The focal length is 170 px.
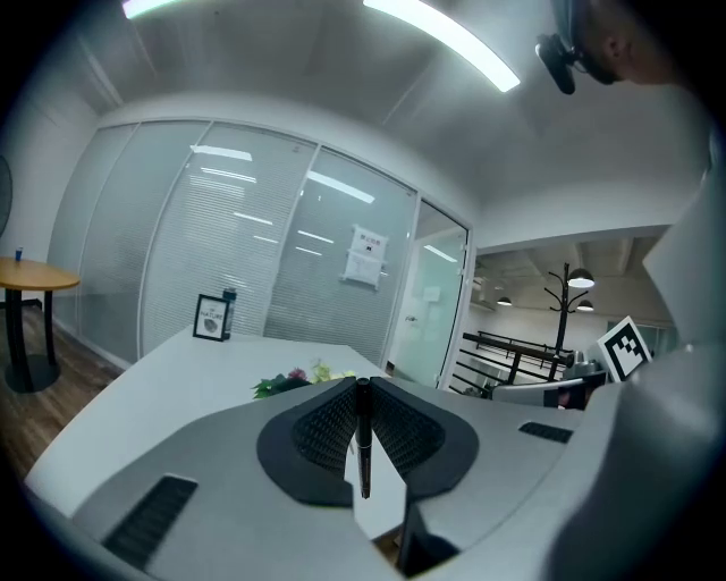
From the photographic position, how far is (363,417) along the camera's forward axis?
0.10m

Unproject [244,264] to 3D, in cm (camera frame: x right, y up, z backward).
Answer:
(-86.5, 19.9, -109.2)

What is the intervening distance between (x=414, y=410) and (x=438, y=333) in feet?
7.35

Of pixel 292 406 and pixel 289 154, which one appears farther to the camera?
pixel 289 154

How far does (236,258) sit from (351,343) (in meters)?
1.12

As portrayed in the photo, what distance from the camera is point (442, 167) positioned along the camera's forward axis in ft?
5.99

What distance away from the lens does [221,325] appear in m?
0.66

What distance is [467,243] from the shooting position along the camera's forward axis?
79.44 inches

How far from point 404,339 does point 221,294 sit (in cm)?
225.4

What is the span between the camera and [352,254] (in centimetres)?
140.6

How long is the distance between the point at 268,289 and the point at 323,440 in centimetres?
129.1

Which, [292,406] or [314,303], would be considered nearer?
[292,406]

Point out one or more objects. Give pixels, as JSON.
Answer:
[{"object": "black marker", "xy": [363, 437]}]

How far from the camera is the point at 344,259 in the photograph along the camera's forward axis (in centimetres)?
138.7

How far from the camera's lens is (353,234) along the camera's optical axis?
4.626 feet

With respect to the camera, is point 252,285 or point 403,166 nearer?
point 252,285

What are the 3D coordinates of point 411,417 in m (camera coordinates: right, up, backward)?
(0.021, -0.054, -0.064)

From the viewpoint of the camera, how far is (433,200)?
1738 mm
